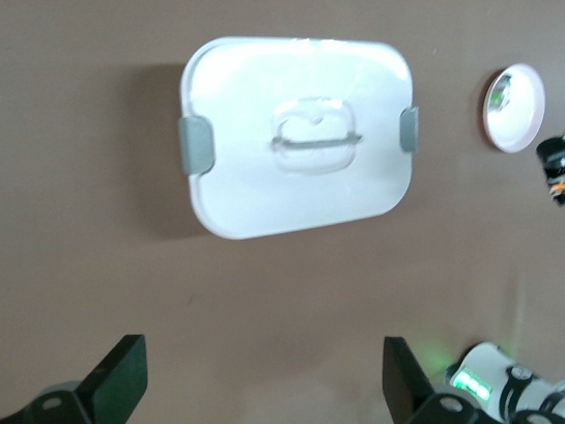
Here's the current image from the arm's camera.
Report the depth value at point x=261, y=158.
~49.4 centimetres
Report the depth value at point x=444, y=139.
~81.1 centimetres
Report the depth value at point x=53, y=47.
~51.3 centimetres
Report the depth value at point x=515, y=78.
~84.8 centimetres
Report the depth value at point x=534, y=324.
~106.3 centimetres
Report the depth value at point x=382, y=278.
~80.9 centimetres
